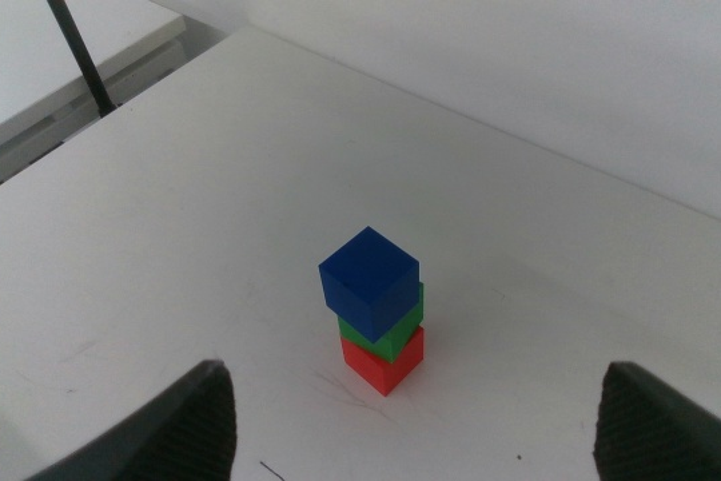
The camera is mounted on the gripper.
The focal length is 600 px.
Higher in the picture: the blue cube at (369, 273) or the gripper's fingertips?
the blue cube at (369, 273)
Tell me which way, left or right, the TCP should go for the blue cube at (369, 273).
left
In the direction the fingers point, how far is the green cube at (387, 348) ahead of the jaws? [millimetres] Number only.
310
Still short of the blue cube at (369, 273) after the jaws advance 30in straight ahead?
no
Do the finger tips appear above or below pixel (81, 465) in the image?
above
